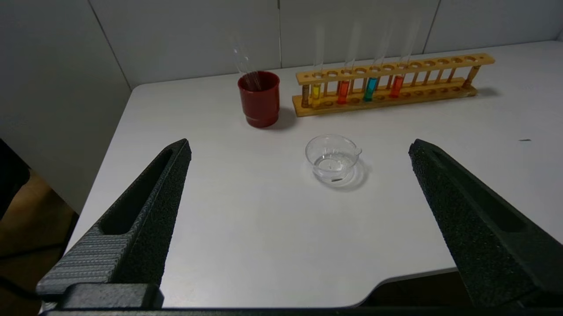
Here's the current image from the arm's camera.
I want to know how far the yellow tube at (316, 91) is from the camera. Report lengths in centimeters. About 58.4cm.
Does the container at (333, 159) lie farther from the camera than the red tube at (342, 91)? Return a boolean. False
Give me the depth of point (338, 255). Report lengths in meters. Roughly 0.386m.
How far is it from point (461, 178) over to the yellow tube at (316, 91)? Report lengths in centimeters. ~50.9cm
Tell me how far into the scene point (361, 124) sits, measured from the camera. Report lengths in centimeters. Approximately 57.2cm.
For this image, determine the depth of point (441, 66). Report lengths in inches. Roughly 21.8in from the viewpoint.
